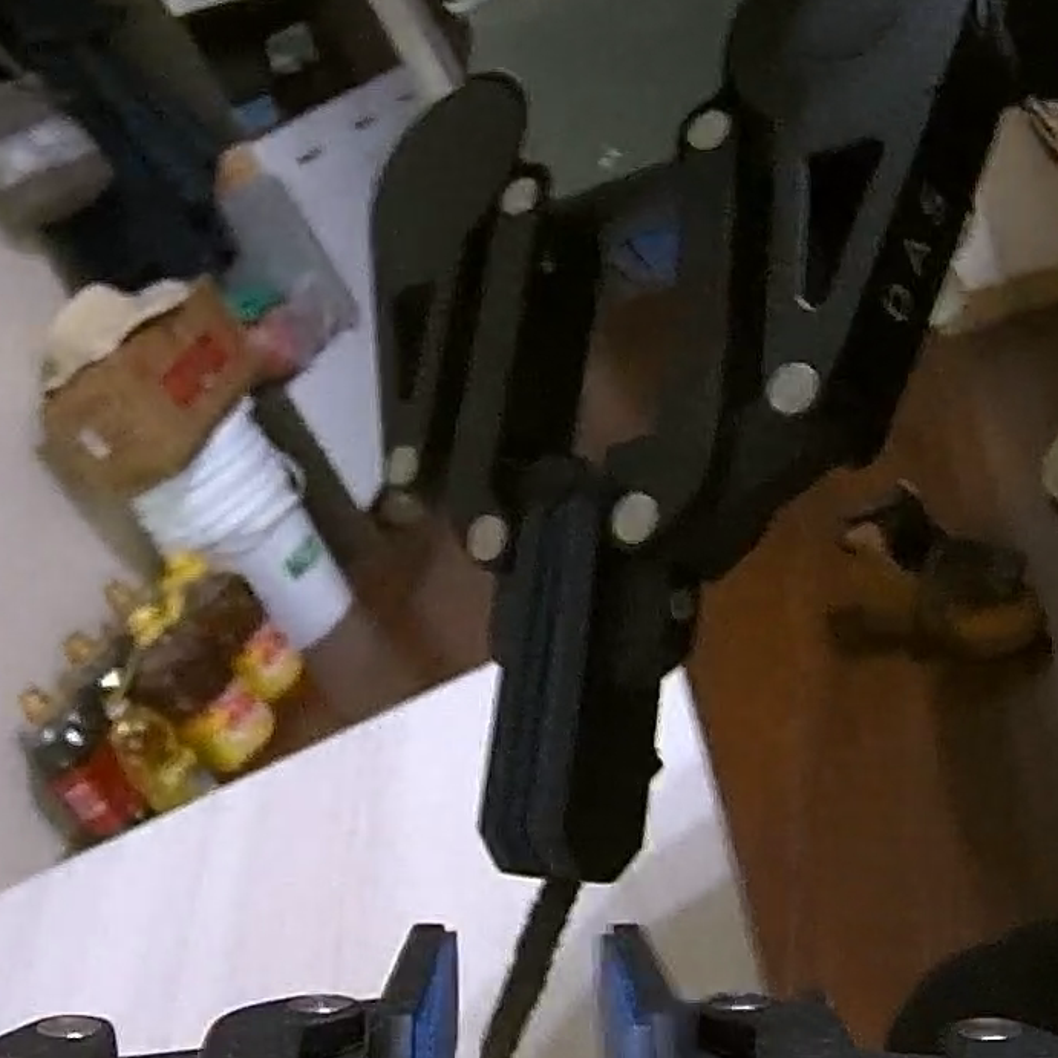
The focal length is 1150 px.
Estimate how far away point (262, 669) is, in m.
1.985
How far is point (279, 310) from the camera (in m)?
2.276
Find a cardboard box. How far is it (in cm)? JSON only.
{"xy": [129, 420], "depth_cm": 191.8}
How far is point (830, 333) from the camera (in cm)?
13.2
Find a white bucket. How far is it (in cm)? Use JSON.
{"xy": [230, 509], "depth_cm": 205.4}
